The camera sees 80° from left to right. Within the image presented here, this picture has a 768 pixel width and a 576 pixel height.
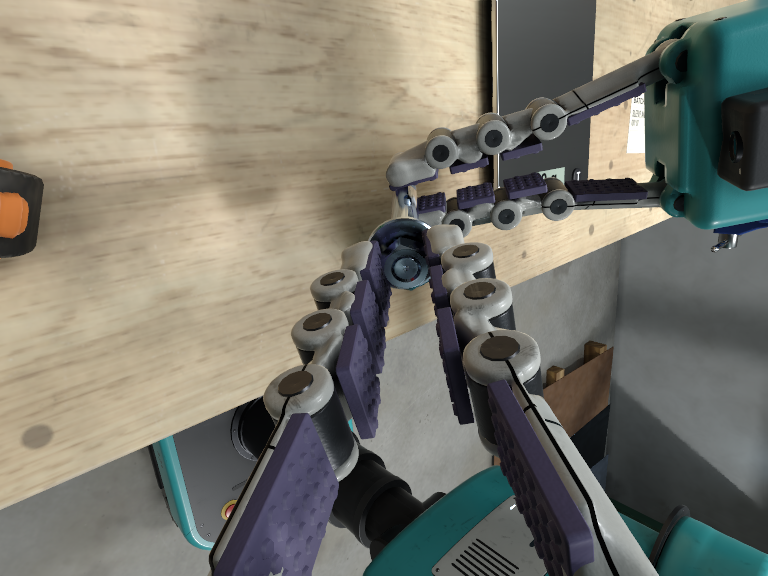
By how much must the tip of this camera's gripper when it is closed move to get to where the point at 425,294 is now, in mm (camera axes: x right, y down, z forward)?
(29, 6, 250)

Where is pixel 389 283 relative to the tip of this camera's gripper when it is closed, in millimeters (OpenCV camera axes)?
(-5, -1, 13)

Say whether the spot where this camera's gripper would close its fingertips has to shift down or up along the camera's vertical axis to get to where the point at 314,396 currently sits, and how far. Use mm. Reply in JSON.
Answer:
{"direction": "down", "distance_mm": 22}

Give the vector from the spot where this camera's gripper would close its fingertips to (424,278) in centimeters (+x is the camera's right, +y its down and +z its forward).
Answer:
(0.7, -0.3, 1.2)

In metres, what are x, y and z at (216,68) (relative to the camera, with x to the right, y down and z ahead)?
(-0.093, -0.122, 0.255)

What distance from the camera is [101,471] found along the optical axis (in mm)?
1093

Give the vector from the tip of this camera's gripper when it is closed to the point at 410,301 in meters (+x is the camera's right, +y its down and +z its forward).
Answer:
(0.015, 0.012, 0.239)

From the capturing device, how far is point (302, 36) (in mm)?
284

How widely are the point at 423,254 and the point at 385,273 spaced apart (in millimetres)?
15

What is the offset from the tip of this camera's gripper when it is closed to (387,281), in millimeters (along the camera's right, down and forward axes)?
(-6, -2, 13)

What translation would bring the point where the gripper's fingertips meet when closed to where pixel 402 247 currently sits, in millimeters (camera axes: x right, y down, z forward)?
(-1, -13, 7)

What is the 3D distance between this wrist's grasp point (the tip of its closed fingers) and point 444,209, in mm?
87

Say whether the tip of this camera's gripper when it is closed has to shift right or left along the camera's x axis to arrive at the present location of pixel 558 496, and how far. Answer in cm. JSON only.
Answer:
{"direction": "right", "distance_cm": 1.6}

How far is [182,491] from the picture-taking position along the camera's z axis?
38.70 inches

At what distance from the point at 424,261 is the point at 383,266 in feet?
0.047

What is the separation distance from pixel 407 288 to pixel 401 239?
0.057 ft

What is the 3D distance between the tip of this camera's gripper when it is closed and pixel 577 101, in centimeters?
12.1

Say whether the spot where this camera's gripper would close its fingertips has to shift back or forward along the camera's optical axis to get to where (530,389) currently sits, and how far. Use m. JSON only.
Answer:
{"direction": "back", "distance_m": 0.062}

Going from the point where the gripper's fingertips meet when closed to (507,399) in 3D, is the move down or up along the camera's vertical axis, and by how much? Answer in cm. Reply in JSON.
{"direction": "down", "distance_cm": 2.0}

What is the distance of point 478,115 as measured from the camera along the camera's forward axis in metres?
0.404
